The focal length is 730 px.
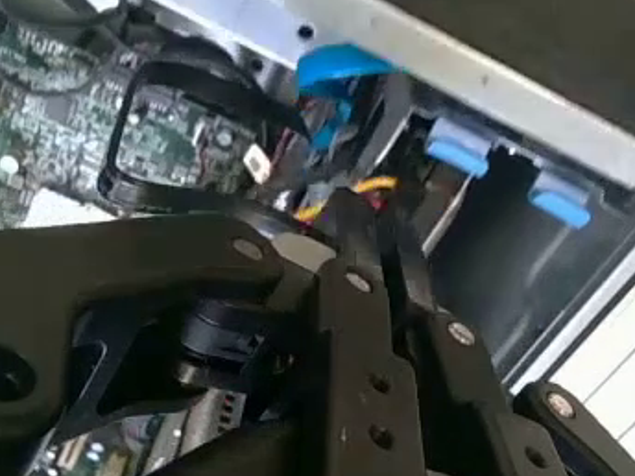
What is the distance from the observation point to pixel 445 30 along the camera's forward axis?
157 mm

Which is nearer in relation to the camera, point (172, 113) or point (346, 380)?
point (346, 380)

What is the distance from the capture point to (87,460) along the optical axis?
0.44m

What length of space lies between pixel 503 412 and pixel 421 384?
0.02 m

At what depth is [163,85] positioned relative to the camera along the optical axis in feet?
1.05

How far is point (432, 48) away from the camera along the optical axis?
159 millimetres

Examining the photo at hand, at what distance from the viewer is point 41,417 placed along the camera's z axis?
0.223 ft

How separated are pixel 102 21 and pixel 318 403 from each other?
26.1 cm

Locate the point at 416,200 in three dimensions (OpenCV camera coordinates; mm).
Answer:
(26, -10, 193)

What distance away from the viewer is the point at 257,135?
0.33 meters

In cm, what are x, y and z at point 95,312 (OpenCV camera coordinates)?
(-2.7, 0.9, 9.1)

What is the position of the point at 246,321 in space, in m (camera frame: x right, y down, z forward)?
(-0.010, 0.012, 0.108)

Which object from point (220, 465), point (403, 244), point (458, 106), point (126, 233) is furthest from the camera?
point (458, 106)

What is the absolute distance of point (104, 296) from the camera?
90mm

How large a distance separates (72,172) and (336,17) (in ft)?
0.74

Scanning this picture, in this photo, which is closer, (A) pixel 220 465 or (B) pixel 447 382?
(A) pixel 220 465

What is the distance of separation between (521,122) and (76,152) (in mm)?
238

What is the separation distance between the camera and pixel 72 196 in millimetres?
354

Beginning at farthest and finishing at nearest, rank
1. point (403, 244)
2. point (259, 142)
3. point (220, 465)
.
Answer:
point (259, 142)
point (403, 244)
point (220, 465)

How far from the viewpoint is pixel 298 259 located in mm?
123

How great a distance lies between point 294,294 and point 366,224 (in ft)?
0.11

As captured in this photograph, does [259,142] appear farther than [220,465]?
Yes
